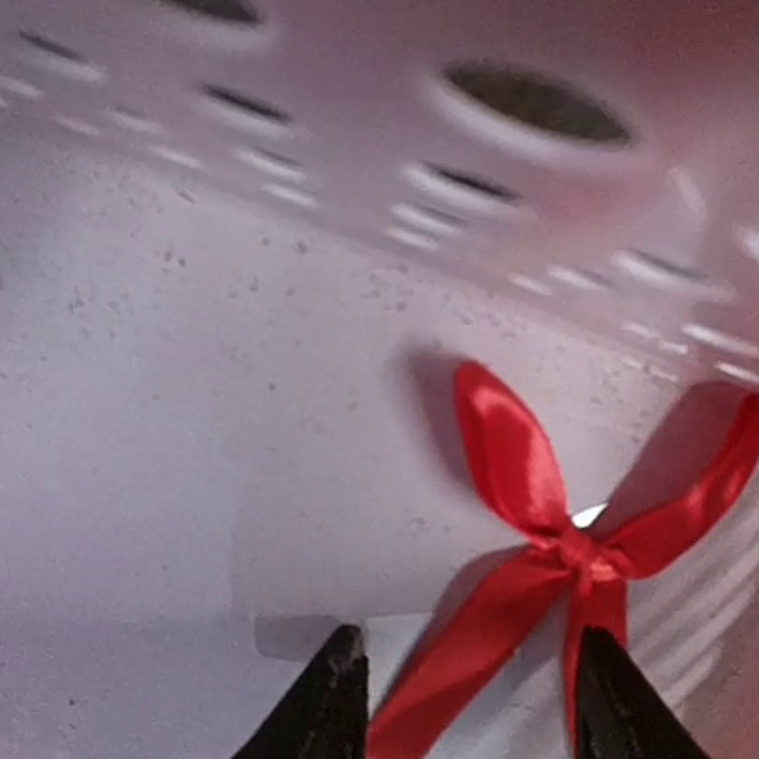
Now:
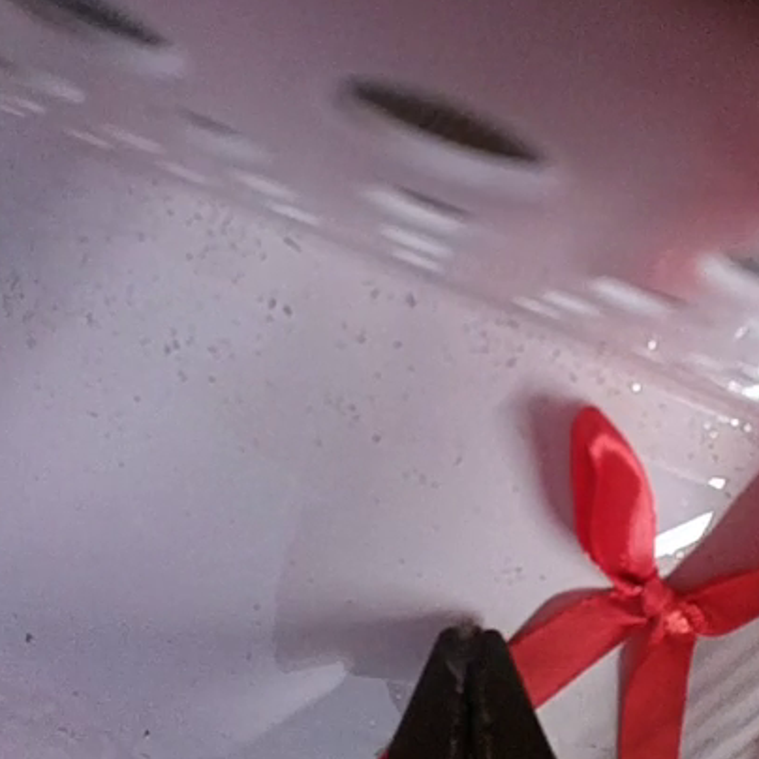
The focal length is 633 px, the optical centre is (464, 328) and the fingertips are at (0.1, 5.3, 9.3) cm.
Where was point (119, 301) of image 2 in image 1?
[25, 262]
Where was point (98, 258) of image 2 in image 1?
[5, 221]
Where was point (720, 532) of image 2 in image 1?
[634, 476]
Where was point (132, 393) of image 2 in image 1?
[40, 352]
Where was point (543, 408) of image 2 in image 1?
[435, 353]
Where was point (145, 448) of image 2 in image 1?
[54, 406]
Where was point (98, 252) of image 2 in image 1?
[5, 215]
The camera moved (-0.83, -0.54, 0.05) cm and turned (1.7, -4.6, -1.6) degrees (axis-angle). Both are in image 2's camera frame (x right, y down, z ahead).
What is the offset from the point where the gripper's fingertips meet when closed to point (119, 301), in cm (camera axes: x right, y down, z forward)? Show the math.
Same point in image 1: (25, 262)
Lens distortion: too large to triangulate
Depth by eye: about 8.6 cm
Right of the camera: about -5.2 cm
Down from the camera: about -0.4 cm
From the fingertips = (right, down, depth) - fingertips = (-5.2, -0.4, 8.6) - (0.1, 5.3, 9.3) = (-5.3, -5.7, -0.7) cm
Between the fingers? no
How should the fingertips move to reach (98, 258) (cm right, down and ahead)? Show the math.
Same point in image 1: (5, 221)
Lens distortion: too large to triangulate
Depth by eye: about 8.5 cm
Right of the camera: about -5.6 cm
Down from the camera: about -1.1 cm
From the fingertips = (right, down, depth) - fingertips = (-5.6, -1.1, 8.5) - (0.1, 5.3, 9.3) = (-5.7, -6.4, -0.8) cm
Between the fingers? no
